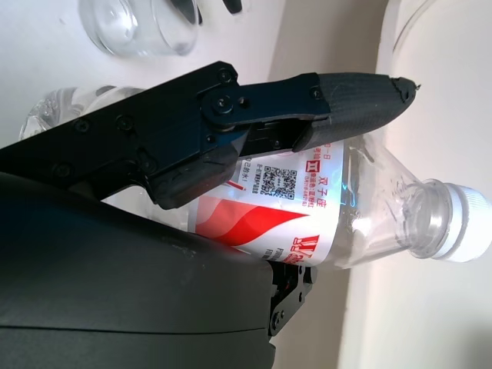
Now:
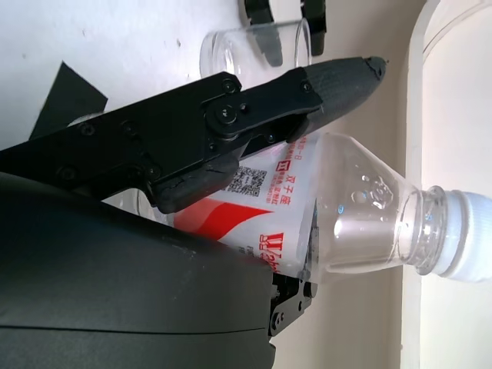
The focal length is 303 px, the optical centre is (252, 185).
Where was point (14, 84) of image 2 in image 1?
out of view
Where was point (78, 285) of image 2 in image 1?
on the gripper
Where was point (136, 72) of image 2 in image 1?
out of view
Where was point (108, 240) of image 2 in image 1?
on the gripper
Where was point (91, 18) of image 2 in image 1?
out of view
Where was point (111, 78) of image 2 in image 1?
out of view
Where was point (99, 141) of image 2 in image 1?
on the gripper
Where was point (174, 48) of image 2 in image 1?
out of view
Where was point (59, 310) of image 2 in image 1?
on the gripper
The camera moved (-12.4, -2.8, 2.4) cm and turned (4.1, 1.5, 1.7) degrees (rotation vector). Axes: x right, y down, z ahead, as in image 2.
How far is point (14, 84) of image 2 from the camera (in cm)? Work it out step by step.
In image 1: out of view, so can't triangulate
Depth ≈ 12.1 cm
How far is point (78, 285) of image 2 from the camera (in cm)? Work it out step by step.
In image 1: it moves with the camera, so can't triangulate
Depth ≈ 5.1 cm
